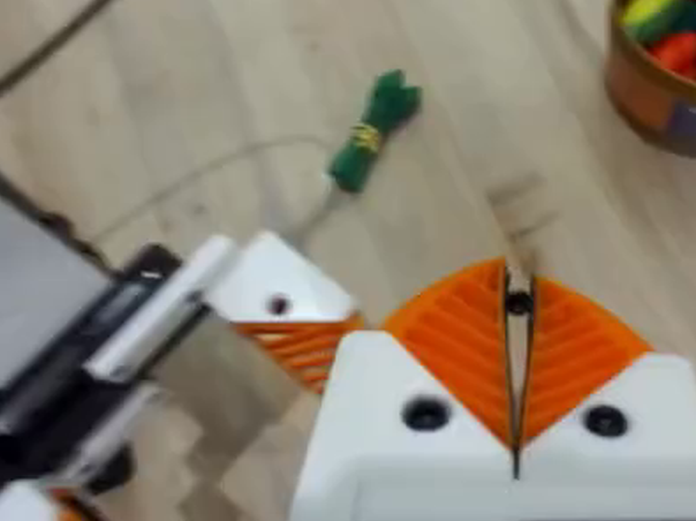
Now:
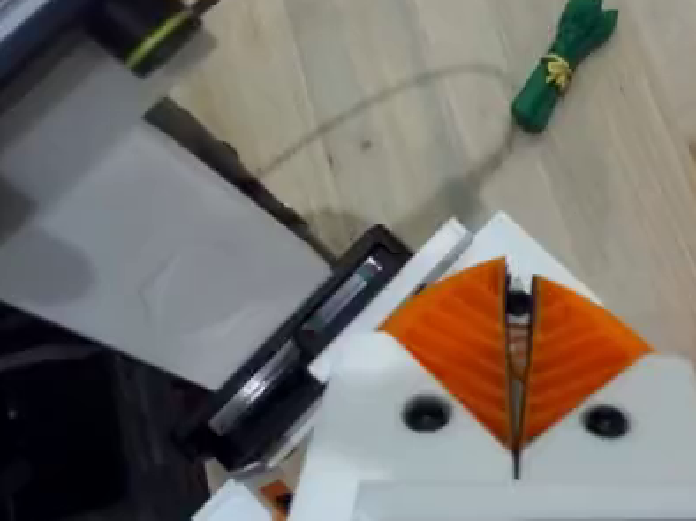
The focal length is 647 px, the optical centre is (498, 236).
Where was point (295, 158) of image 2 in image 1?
[131, 224]
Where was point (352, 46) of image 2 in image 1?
[185, 124]
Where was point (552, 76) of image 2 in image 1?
[362, 142]
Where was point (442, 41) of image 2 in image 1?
[269, 117]
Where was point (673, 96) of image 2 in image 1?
[472, 156]
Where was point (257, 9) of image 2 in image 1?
[92, 95]
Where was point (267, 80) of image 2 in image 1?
[102, 156]
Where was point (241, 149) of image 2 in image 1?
[73, 220]
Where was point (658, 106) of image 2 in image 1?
[459, 166]
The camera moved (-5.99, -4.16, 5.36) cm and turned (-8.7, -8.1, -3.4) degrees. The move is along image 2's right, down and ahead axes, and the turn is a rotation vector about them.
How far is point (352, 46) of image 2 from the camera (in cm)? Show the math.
In image 1: (185, 124)
Lens distortion: small
Without the rotation = (185, 124) rotated by (8.7, 8.1, 3.4) degrees = (291, 13)
Shift in x = 291 - 352 = -61 px
Pixels from centre = 291 - 498 = -207 px
Depth = (focal length × move right - pixels from centre × move ahead) / shift = (647 × (-5.99) - (-207) × 5.36) / (-61) = (-3875.53 - (-1109.52)) / (-61) = -2766.01 / (-61) = 45.3 cm
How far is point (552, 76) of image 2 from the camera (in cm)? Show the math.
In image 1: (362, 142)
Lens distortion: small
Without the rotation = (362, 142) rotated by (8.7, 8.1, 3.4) degrees = (461, 36)
Shift in x = 461 - 552 = -91 px
Pixels from centre = 461 - 498 = -37 px
Depth = (focal length × move right - pixels from centre × move ahead) / shift = (647 × (-5.99) - (-37) × 5.36) / (-91) = (-3875.53 - (-198.32)) / (-91) = -3677.21 / (-91) = 40.4 cm
